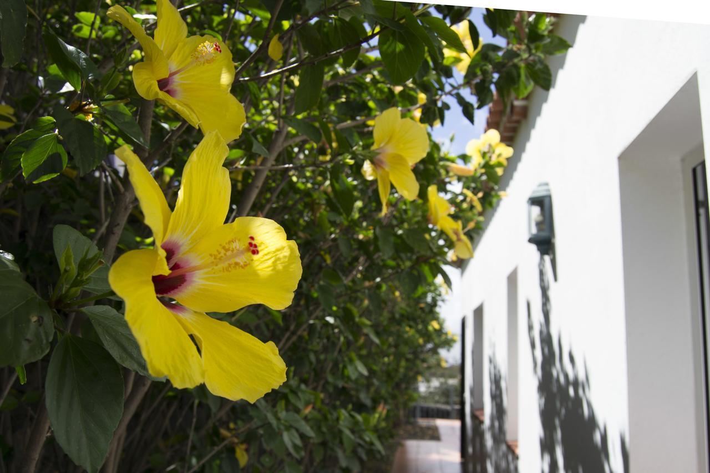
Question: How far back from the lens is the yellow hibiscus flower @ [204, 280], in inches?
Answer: 20.2 inches

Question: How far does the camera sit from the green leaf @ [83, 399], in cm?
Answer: 47.0 centimetres

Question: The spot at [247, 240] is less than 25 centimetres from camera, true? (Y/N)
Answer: N

